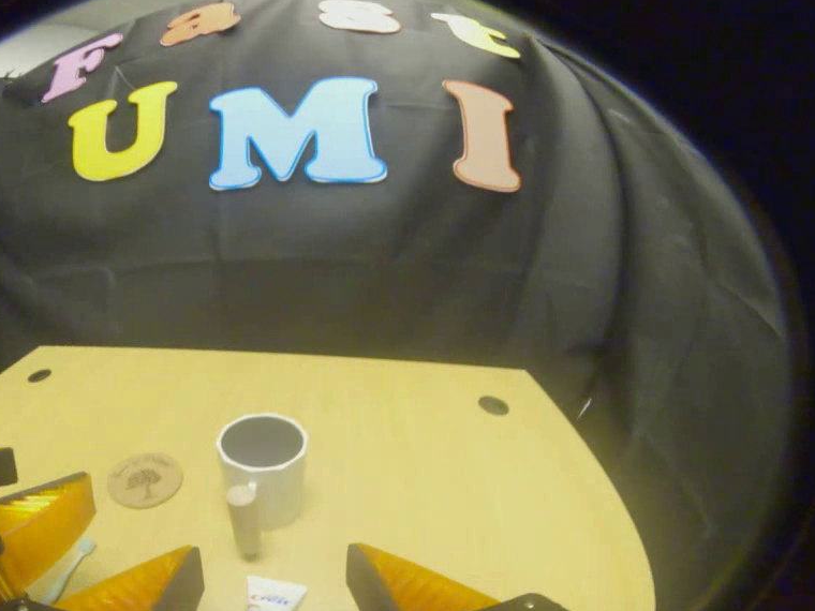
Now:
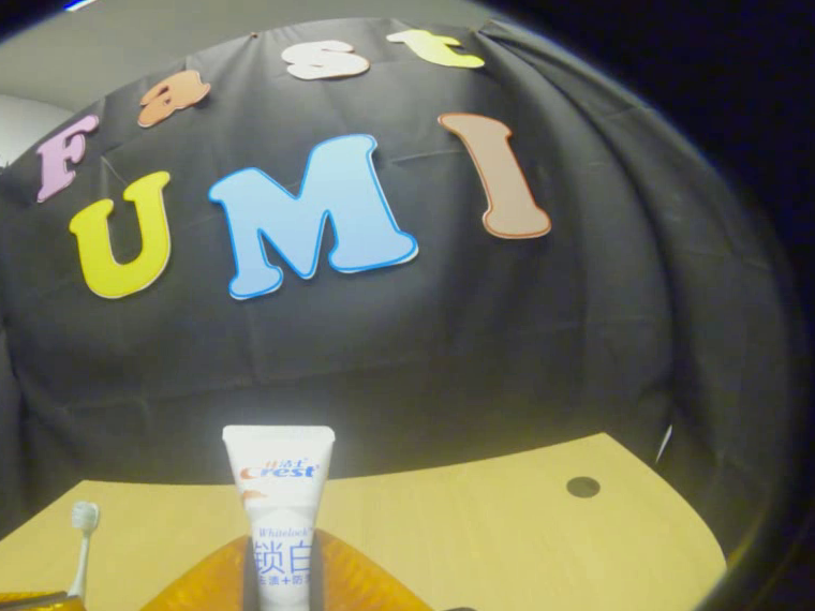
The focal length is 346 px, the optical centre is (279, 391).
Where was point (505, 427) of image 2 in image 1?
[433, 340]
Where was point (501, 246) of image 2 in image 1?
[466, 189]
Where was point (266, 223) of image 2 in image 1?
[256, 132]
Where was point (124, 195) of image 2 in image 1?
[129, 98]
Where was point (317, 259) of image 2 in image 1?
[295, 167]
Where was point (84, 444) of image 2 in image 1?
[44, 312]
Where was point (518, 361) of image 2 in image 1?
[456, 286]
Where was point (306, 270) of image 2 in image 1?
[282, 173]
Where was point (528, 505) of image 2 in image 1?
[438, 400]
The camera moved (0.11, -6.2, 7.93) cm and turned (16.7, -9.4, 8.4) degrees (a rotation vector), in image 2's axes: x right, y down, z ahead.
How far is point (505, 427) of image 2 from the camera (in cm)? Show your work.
Match in image 1: (433, 340)
Lens distortion: too large to triangulate
Depth by eye ≈ 53.9 cm
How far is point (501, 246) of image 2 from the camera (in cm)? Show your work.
Match in image 1: (466, 189)
Lens distortion: too large to triangulate
Depth by eye ≈ 45.2 cm
